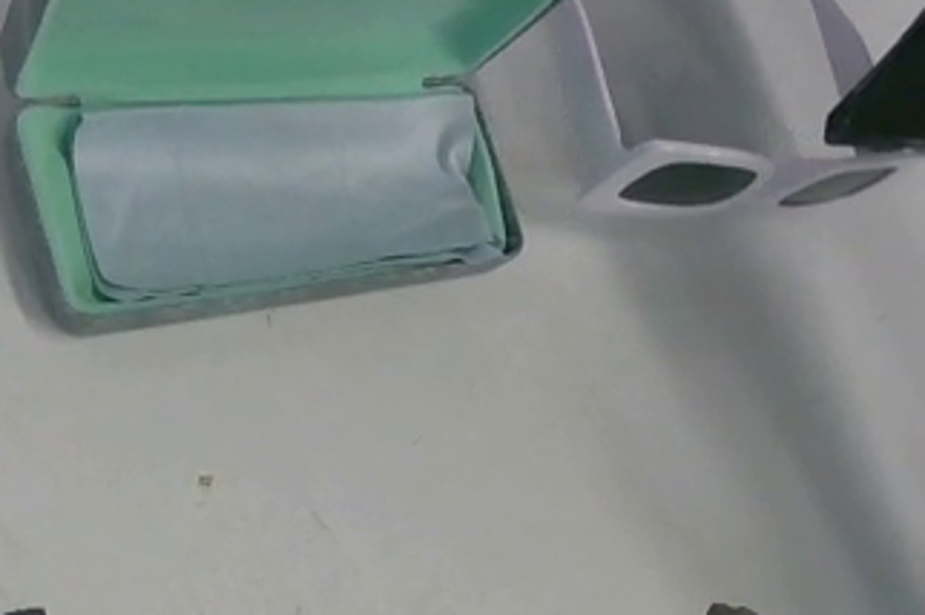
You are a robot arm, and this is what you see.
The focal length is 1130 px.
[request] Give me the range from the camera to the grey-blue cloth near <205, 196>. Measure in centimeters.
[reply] About 34.6 cm
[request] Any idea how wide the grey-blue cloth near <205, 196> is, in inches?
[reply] About 2.3 in
